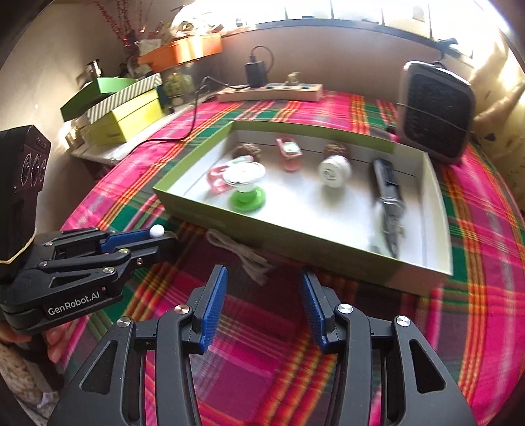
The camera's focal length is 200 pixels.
From this photo, how wide is the white cap? -> Approximately 0.029 metres.
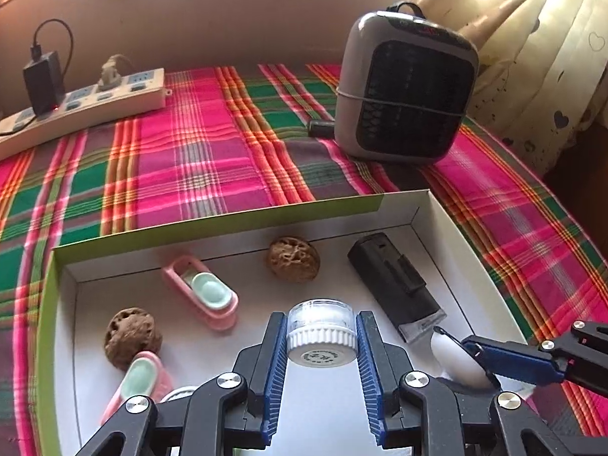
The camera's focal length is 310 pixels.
From this photo, how wide is the white ribbed cap? -> Approximately 0.025 metres.
